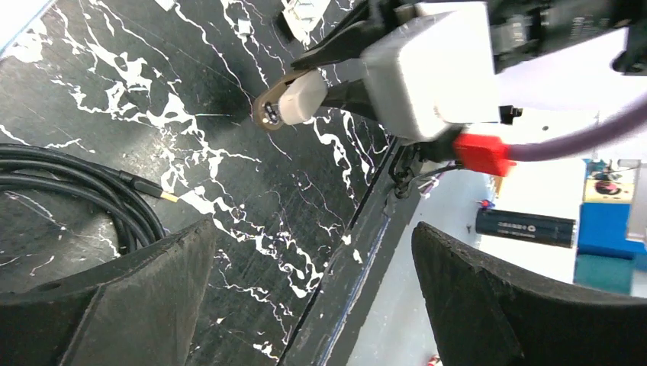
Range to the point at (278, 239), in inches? About 12.7 in
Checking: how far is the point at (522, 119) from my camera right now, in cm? About 41.9 cm
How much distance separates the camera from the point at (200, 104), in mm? About 250 mm
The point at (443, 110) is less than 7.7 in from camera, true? Yes
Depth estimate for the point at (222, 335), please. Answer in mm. About 281 mm
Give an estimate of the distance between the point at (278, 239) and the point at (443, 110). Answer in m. About 0.228 m
